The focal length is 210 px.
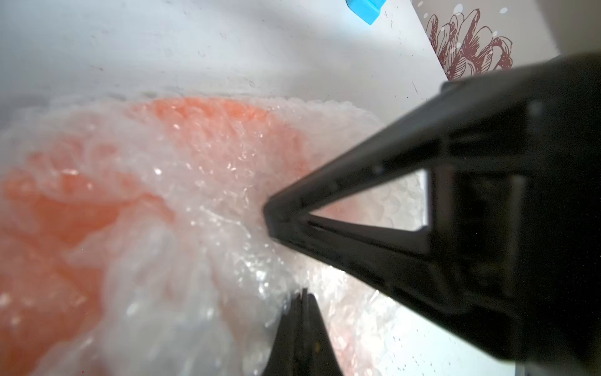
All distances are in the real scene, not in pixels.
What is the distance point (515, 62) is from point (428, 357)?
58.8 cm

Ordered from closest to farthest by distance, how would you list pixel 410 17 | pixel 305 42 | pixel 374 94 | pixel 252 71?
pixel 252 71
pixel 305 42
pixel 374 94
pixel 410 17

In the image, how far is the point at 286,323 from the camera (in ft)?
0.247

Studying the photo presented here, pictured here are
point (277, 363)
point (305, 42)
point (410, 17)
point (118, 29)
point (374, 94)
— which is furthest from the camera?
point (410, 17)

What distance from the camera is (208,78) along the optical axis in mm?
117

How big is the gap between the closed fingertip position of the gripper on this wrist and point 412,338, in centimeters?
12.2

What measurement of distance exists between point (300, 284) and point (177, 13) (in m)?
0.152

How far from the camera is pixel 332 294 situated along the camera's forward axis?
0.366 ft

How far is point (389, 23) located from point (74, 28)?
1.250ft

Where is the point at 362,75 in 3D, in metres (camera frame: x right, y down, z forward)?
(0.068, -0.110, 0.227)

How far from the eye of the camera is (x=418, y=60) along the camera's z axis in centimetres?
37.4

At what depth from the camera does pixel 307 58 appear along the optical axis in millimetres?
178

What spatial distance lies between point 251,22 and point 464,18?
0.589 meters

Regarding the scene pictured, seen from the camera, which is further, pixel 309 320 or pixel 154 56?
pixel 154 56

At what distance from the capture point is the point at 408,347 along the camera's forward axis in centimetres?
15.5

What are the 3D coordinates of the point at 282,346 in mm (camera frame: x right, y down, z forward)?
(-5, 47, 66)

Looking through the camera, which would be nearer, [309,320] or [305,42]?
[309,320]

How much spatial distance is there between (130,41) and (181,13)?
0.121ft

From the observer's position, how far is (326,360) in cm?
6.1

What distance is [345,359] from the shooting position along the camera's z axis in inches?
4.55

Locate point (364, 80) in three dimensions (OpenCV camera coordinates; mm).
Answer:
(71, -105, 227)

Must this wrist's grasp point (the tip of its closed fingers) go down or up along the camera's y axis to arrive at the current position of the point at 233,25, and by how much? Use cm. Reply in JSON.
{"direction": "up", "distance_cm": 15.0}

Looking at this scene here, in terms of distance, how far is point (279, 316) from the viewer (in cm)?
9.2

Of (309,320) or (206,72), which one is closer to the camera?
(309,320)

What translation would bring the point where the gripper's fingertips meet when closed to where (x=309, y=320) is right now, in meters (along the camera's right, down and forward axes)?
(0.004, -0.004, -0.019)

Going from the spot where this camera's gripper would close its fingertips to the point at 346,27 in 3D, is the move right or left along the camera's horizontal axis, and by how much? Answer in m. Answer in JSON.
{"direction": "right", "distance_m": 0.054}

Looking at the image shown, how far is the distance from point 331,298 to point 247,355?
4.6 centimetres
